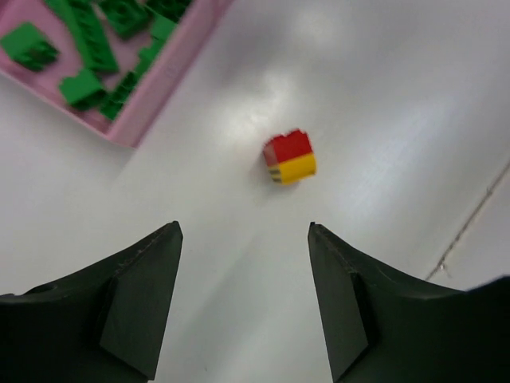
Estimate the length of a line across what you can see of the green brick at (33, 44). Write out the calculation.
Real size ≈ 3.2 cm
Edge pixels: (14, 60), (45, 35)
Size in the image = √((45 − 14)² + (60 − 35)²) = 40 px
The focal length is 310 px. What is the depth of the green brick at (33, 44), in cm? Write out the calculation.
Depth = focal length × real size ÷ size in the image = 310 × 3.2 ÷ 40 = 24.8 cm
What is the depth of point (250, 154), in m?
0.315
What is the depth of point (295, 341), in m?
0.328
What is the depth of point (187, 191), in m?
0.310
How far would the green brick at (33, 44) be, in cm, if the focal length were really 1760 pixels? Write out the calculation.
Depth = focal length × real size ÷ size in the image = 1760 × 3.2 ÷ 40 = 140.8 cm
